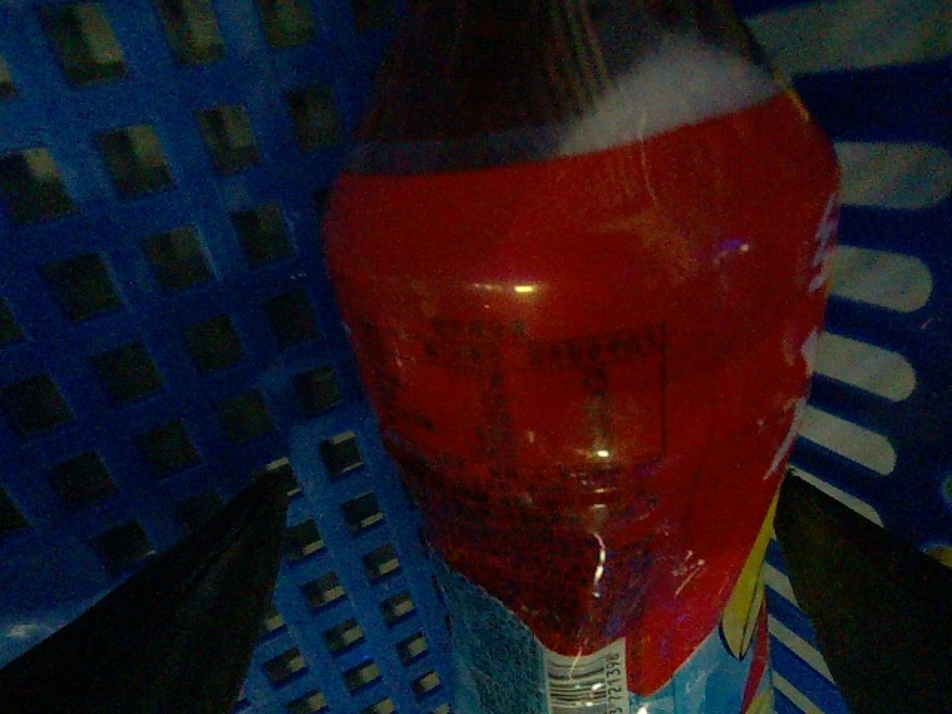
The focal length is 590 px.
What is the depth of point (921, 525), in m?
0.096
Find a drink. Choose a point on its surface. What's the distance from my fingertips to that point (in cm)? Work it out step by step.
Where the fingertips would meet: pixel (523, 497), depth ≈ 10.0 cm
Drink: pixel (579, 371), depth ≈ 6.1 cm
Ahead = object depth - fingertip depth = 6.1 - 10.0 = -3.9 cm
Right of the fingertips ≈ 0.3 cm
Down from the fingertips ≈ -2.2 cm
Total distance = √(ahead² + right² + down²) = √((-3.9)² + 0.3² + (-2.2)²) = 4.5 cm
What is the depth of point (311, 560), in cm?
11.6
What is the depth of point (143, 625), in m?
0.066
